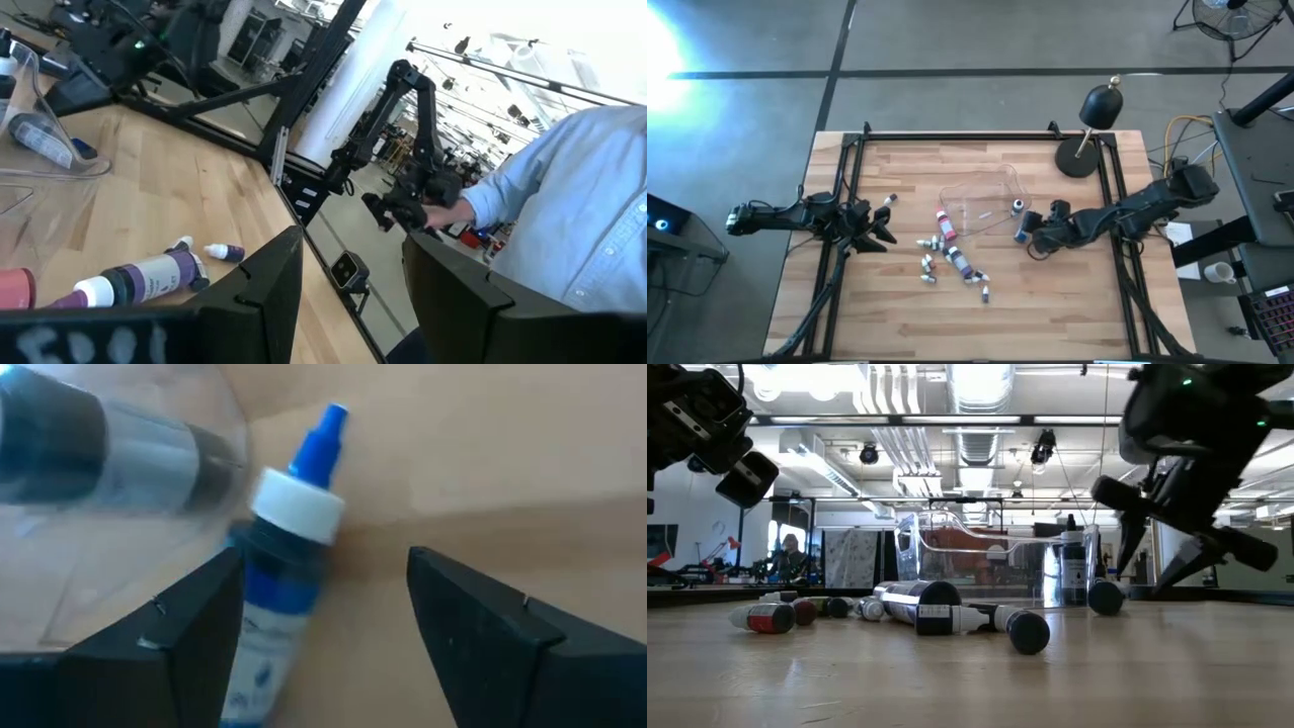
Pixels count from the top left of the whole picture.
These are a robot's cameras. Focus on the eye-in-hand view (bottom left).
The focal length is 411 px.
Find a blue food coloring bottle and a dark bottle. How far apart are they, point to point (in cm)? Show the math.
Blue food coloring bottle: pixel (278, 571), depth ≈ 11.9 cm
Dark bottle: pixel (85, 451), depth ≈ 10.9 cm
Offset across the image ≈ 6.1 cm
Depth offset = 11.9 - 10.9 = 1.0 cm
Total distance = √(offset across the image² + depth offset²) = √(6.1² + 1.0²) = 6.2 cm
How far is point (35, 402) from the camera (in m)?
0.098
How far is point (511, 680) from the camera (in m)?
0.064
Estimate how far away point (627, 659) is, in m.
0.045
